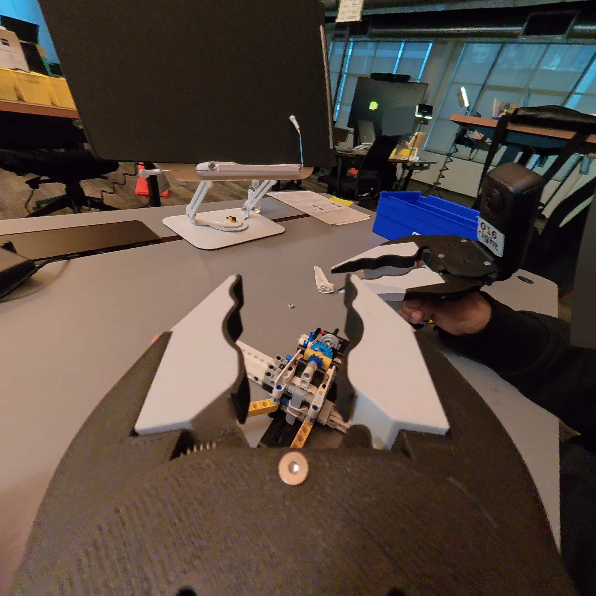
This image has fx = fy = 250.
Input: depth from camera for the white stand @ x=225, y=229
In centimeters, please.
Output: approx. 52.3 cm
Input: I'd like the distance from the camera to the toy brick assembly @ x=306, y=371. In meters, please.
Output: approx. 0.199 m
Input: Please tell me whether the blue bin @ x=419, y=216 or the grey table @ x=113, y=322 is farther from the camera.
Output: the blue bin
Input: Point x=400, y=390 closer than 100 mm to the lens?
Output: yes
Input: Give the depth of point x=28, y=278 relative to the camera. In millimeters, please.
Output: approx. 295 mm
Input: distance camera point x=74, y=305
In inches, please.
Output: approx. 11.5 in
